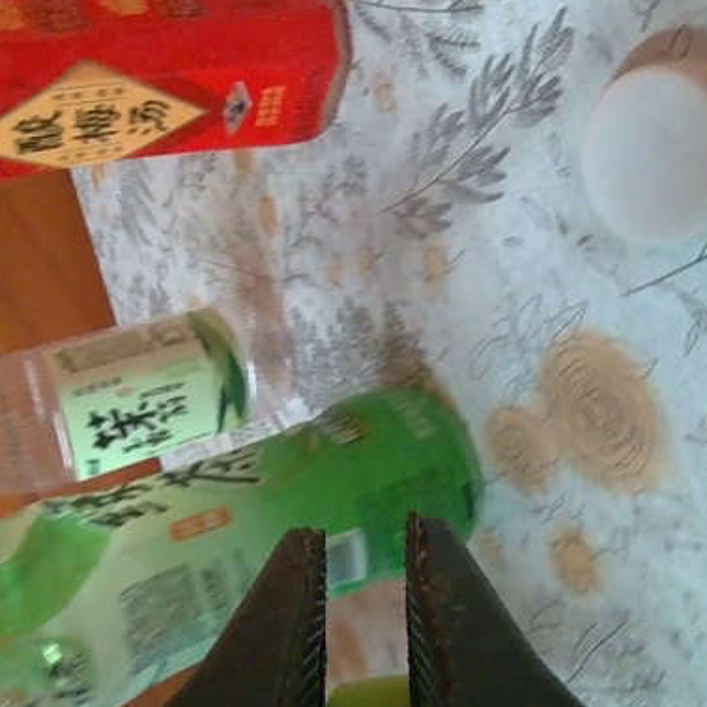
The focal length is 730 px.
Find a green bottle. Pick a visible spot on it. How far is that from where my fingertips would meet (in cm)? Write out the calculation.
Where the fingertips would meet: pixel (364, 559), depth ≈ 9.6 cm
Green bottle: pixel (57, 608), depth ≈ 19.3 cm
Ahead = object depth − fingertip depth = 19.3 − 9.6 = 9.7 cm
Right of the fingertips ≈ -8.0 cm
Down from the fingertips ≈ 4.6 cm
Distance = √(ahead² + right² + down²) = √(9.7² + (-8.0)² + 4.6²) = 13.4 cm
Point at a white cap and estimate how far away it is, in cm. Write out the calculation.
Pixel: (676, 144)
Opposite edges: (675, 60), (675, 242)
Apparent span = 242 − 60 = 182 px
Physical span ≈ 3.7 cm
Distance = focal length × physical span / apparent span = 730 × 3.7 / 182 = 14.8 cm
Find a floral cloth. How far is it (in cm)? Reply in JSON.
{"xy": [706, 421], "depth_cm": 17.2}
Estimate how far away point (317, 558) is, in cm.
8.1
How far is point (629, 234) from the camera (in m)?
0.165
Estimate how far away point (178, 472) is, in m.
0.240
